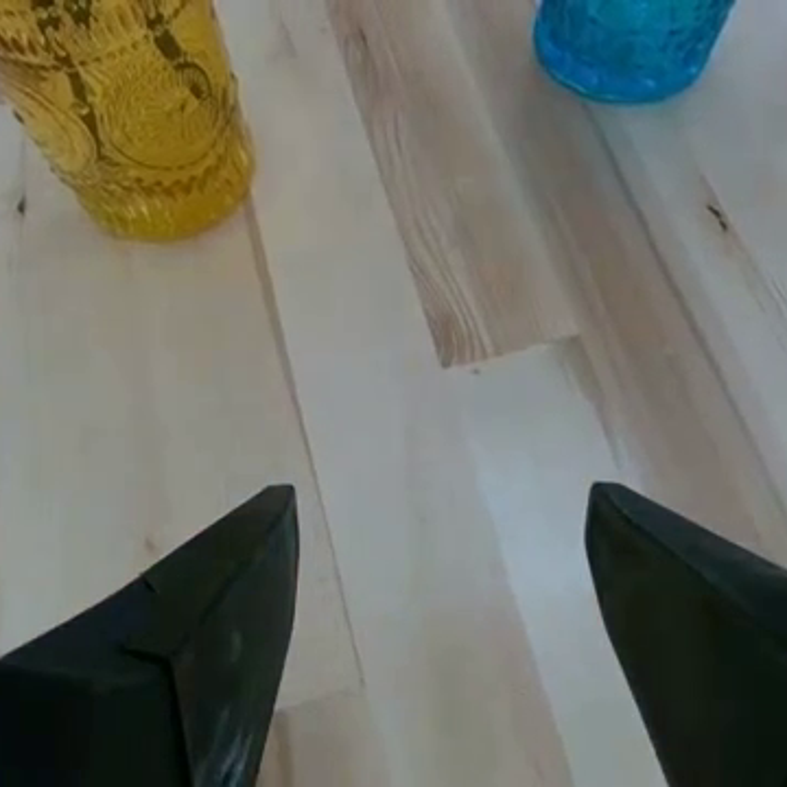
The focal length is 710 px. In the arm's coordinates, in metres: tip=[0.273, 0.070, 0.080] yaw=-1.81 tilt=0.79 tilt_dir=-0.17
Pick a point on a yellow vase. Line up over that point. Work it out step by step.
Yellow vase: pixel (119, 110)
Spot straight below the gripper: (443, 605)
Offset right in the image ≈ -0.084 m
Offset up in the image ≈ 0.122 m
Image right, in the arm's axes = (cos(yaw), sin(yaw)) = (cos(-1.81), sin(-1.81)) = (-0.237, -0.972)
Image up, in the arm's axes = (-sin(yaw), cos(yaw)) = (0.972, -0.237)
Move = offset right · image right + offset up · image up = -0.084 · (-0.237, -0.972) + 0.122 · (0.972, -0.237) = (0.138, 0.053) m
Target = tip + move = (0.273, 0.070) + (0.138, 0.053) = (0.411, 0.123) m
Distance to move = √(0.138² + 0.053²) = 0.148 m
Already lined up (within 0.02 m)? 0.148 ≥ 0.02, so no
